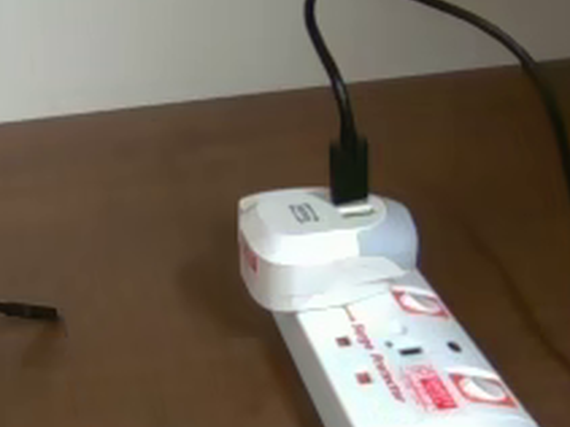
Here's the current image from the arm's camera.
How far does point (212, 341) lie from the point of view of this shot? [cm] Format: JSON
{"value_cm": 40.0}
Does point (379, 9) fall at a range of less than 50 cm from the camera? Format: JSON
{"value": false}
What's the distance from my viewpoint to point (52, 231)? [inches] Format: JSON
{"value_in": 18.7}
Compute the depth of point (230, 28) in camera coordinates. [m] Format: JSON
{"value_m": 0.622}
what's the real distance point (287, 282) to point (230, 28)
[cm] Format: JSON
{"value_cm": 29.8}
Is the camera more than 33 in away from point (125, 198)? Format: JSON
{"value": false}
